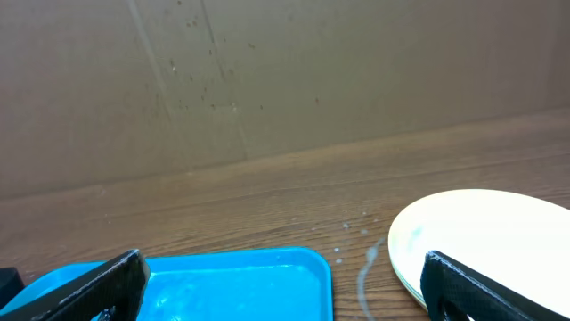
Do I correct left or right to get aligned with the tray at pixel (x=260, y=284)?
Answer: left
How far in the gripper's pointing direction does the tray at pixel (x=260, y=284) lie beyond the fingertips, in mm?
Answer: roughly 163 millimetres
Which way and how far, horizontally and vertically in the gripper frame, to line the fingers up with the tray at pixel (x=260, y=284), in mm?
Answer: left: 25 millimetres, then down: 190 millimetres
